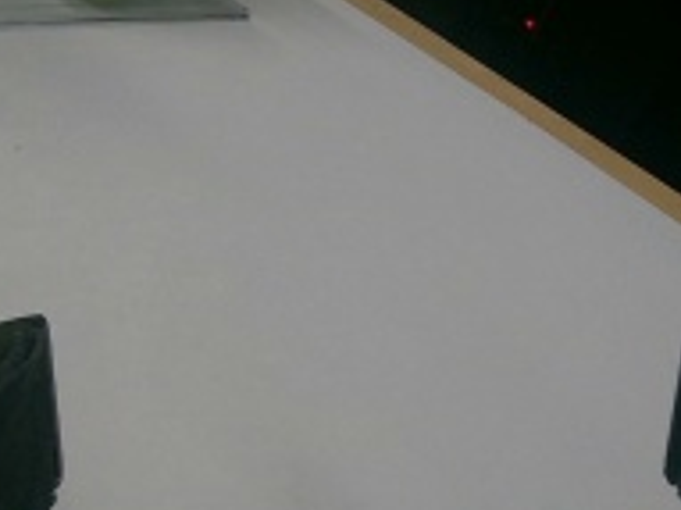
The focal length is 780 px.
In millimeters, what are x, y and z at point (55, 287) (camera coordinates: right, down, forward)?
(-86, 10, 229)

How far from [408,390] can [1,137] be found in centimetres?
17.1

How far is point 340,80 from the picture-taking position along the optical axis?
0.423 meters

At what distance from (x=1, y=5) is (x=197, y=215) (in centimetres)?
16.0

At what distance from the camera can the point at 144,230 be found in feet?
0.868

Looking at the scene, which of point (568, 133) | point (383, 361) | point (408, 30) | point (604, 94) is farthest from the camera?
point (604, 94)

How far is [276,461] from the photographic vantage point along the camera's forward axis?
8.13 inches

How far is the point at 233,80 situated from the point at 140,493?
0.242 m

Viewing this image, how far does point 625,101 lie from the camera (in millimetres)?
1701

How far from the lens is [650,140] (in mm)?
1704

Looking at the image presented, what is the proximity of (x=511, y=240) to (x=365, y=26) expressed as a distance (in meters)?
0.214

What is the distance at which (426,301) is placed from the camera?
29.0 cm

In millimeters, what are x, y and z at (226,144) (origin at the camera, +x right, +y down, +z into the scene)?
(-49, -46, 329)

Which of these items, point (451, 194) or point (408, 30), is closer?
point (451, 194)

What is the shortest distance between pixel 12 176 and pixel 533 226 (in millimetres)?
228

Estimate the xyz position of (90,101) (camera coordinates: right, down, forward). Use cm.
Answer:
(-10.3, -6.3, 31.9)

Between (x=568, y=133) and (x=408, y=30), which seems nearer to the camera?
(x=568, y=133)

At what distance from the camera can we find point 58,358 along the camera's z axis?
208 millimetres

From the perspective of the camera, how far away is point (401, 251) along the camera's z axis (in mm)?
311

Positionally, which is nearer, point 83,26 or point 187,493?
point 187,493

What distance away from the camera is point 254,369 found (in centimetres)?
23.1

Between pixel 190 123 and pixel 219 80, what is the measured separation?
0.165ft

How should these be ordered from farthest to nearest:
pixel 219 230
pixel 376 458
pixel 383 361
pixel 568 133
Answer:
pixel 568 133, pixel 219 230, pixel 383 361, pixel 376 458
